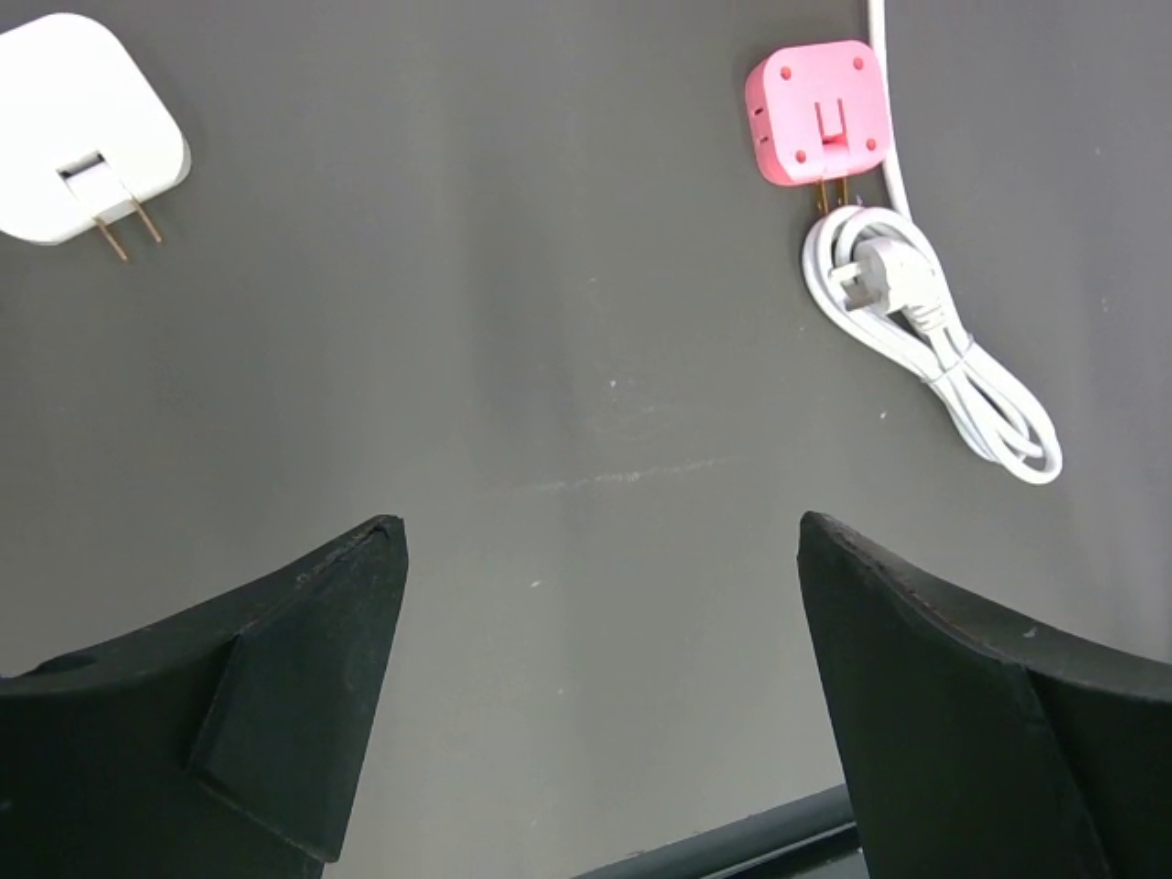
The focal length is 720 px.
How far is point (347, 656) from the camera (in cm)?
11.5
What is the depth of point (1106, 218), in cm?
40.5
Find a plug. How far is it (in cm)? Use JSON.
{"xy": [92, 145], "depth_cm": 23.1}
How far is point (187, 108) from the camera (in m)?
0.251
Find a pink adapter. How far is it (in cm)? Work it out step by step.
Location: (815, 99)
Edges: (806, 46), (830, 178)
Size in pixels = √((830 − 806)² + (178 − 46)²) = 134 px
Real size ≈ 5.7 cm
Depth = focal length × real size / size in pixels = 720 × 5.7 / 134 = 30.6 cm
